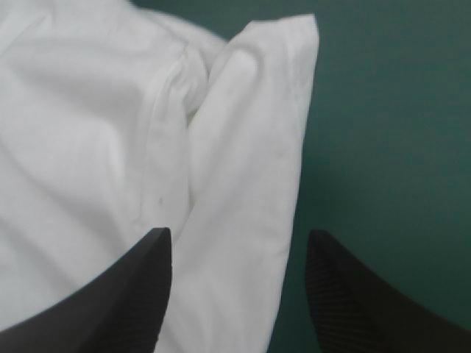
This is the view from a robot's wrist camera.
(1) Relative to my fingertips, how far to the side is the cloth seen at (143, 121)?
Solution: Should be 5.5 centimetres to the left.
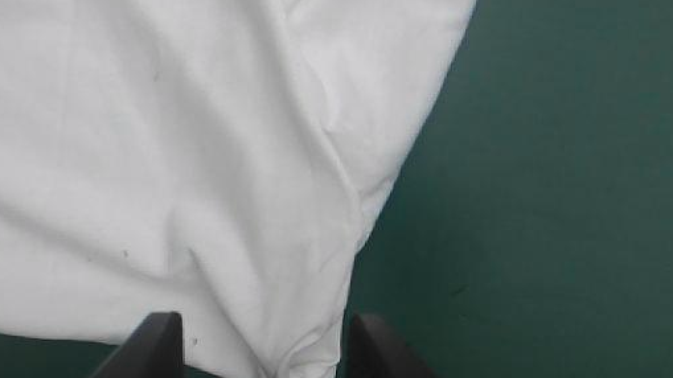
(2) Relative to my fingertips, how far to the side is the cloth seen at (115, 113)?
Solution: Should be 6.4 centimetres to the left.
